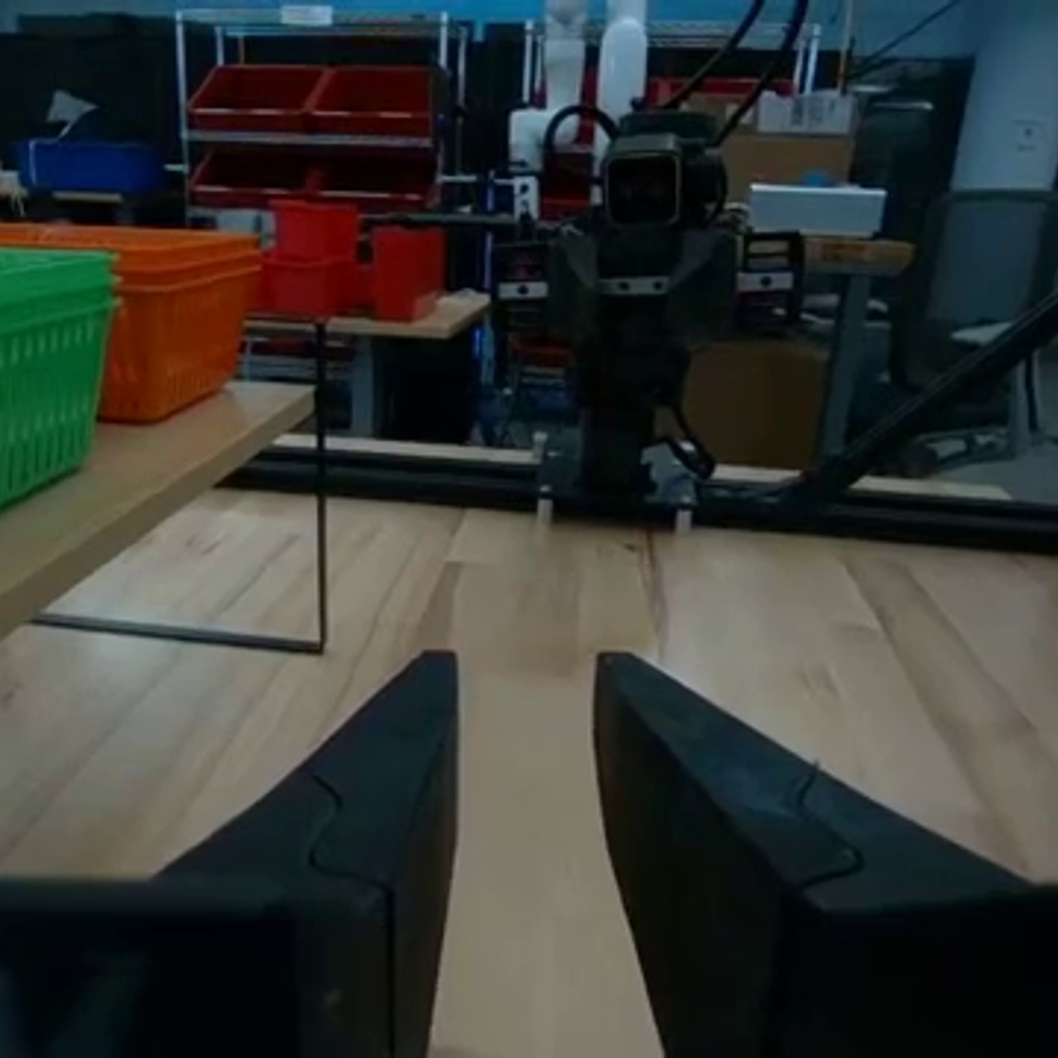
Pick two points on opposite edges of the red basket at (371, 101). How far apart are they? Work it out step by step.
Actual size ~ 47.4 cm
Edges: (312, 102), (433, 102)
Size in the image = 433 - 312 = 121 px
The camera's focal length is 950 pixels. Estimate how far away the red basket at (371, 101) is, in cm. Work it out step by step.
Distance = focal length * actual size / size in the image = 950 * 47.4 / 121 = 372.1 cm
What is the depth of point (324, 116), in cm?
354.4
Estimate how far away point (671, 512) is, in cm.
76.9
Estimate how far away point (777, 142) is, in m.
2.676
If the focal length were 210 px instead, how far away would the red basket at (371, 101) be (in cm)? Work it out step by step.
Distance = focal length * actual size / size in the image = 210 * 47.4 / 121 = 82.3 cm
